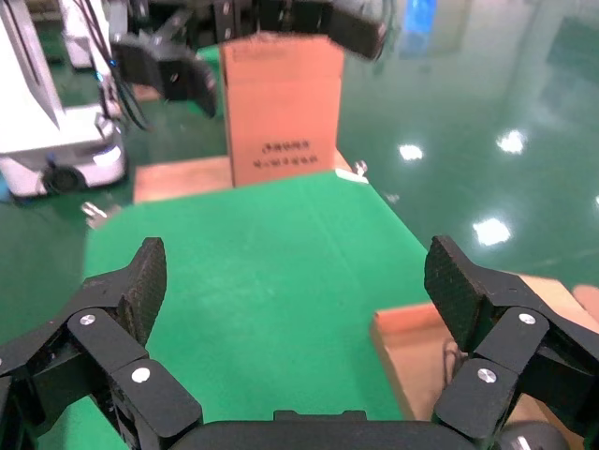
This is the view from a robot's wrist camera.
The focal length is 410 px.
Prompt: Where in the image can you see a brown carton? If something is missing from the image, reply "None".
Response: 282,111

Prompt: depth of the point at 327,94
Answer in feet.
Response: It's about 4.7 feet away.

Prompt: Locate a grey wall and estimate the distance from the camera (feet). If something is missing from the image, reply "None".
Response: None

